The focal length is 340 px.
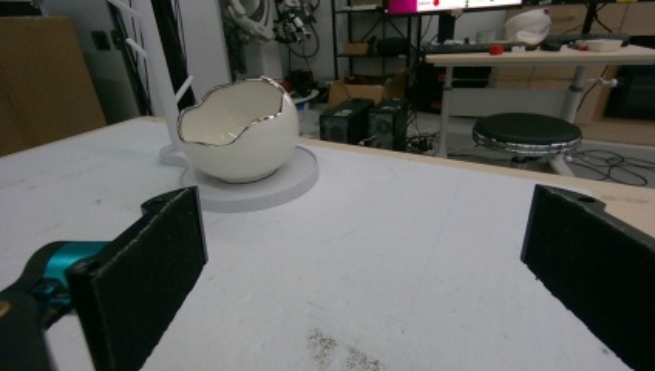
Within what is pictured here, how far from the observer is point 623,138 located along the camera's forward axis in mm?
2031

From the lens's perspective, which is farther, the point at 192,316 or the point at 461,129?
the point at 461,129

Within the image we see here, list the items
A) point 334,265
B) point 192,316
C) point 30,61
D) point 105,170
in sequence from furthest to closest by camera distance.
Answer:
1. point 30,61
2. point 105,170
3. point 334,265
4. point 192,316

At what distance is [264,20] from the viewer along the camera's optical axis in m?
2.70

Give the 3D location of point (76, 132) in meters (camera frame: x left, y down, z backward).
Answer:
(1.354, -0.285, -1.800)

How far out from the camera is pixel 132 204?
378mm

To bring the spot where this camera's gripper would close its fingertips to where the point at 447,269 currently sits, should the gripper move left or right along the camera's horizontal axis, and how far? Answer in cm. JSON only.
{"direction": "right", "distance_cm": 8.3}

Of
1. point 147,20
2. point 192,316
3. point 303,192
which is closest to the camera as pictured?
point 192,316

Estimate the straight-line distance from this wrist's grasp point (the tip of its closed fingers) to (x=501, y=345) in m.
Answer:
0.15

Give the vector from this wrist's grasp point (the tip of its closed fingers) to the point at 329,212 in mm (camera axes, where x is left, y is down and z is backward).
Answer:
(6, 21, -227)

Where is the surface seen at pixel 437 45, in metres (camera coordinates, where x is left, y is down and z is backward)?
(-0.499, -0.627, -1.505)

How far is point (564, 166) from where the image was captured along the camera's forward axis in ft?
5.48

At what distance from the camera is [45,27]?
1.60 metres

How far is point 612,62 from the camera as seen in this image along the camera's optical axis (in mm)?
1148

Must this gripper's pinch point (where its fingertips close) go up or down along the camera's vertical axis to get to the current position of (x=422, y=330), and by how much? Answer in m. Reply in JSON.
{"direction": "down", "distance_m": 0.085}

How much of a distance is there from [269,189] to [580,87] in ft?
5.93

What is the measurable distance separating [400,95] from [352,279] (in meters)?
2.83

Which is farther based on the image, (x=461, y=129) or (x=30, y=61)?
(x=461, y=129)

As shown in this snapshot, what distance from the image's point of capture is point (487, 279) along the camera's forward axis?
0.24 metres

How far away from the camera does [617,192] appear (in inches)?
13.97

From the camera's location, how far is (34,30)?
61.72 inches

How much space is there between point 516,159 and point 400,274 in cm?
110.9

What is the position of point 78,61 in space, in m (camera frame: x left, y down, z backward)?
(1.296, -0.645, -1.733)

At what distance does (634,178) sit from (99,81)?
3.20 meters

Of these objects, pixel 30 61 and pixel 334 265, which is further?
pixel 30 61

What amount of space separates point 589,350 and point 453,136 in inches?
88.39

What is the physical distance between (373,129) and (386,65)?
5.371 ft
